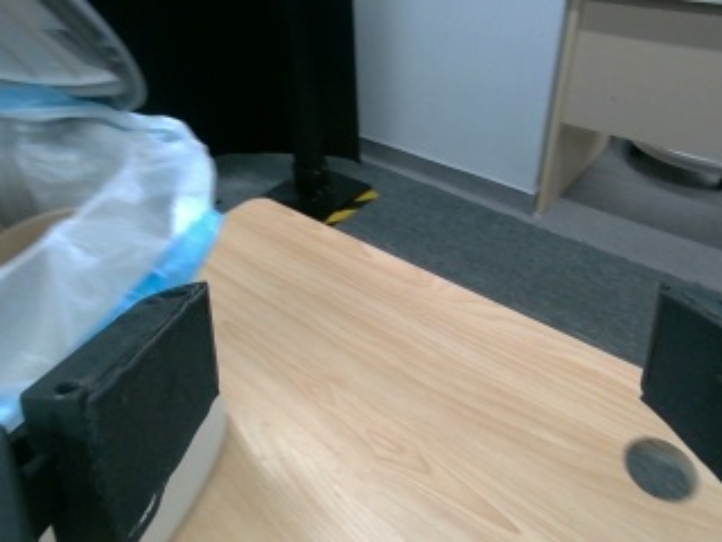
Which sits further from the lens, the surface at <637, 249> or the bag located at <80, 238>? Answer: The surface at <637, 249> is further away.
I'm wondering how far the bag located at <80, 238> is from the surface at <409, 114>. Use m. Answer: It's about 1.640 m.
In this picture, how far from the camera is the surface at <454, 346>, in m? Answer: 0.450 m, roughly.
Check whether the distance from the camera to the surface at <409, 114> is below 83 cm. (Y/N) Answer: N
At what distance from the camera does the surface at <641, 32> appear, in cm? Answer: About 113.8 cm.
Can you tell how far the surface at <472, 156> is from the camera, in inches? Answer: It's roughly 64.8 in from the lens.
